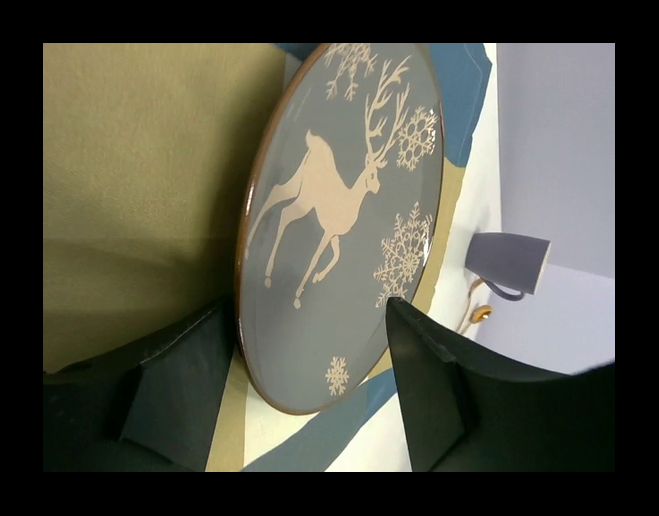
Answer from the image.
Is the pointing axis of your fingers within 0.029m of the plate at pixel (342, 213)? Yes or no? Yes
